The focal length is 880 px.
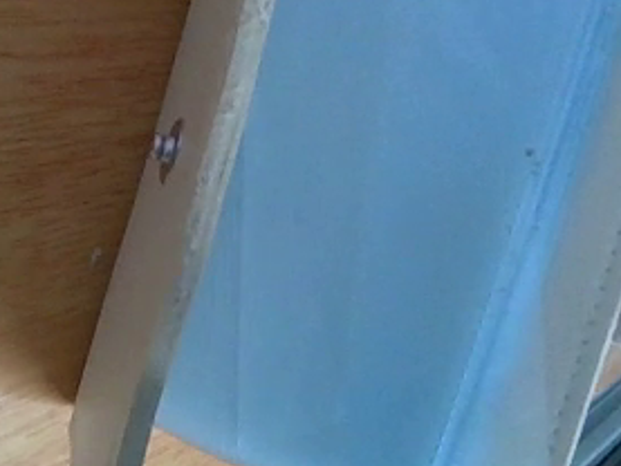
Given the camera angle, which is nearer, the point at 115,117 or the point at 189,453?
the point at 115,117

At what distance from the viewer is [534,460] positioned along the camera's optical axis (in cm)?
13.9

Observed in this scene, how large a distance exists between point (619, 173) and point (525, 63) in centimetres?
2.2

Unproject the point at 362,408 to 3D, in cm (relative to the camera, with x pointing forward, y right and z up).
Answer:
(14.4, 0.8, -2.8)

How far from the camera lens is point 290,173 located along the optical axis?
148 millimetres

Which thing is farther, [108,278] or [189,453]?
[189,453]

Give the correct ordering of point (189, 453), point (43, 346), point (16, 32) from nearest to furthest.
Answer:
1. point (16, 32)
2. point (43, 346)
3. point (189, 453)

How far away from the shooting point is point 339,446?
145 millimetres

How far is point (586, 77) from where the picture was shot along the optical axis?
14.0 cm

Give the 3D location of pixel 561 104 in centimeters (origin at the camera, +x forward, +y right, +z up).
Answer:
(14.0, 3.7, 2.0)

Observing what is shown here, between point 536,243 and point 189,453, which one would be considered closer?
point 536,243

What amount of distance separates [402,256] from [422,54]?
0.032 metres

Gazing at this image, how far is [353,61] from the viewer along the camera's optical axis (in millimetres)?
146

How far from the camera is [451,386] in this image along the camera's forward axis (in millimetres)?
142

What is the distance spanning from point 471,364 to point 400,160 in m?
0.034

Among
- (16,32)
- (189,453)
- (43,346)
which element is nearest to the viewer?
(16,32)

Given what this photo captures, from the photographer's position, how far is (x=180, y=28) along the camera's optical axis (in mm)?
158

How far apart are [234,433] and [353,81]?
0.203 ft

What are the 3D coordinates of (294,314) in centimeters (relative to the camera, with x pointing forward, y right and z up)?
(14.7, -0.3, -1.4)

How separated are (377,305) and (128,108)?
5.5cm

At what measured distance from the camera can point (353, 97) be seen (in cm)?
14.5

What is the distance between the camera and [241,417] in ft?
0.486

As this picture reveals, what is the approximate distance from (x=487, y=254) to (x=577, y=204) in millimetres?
15
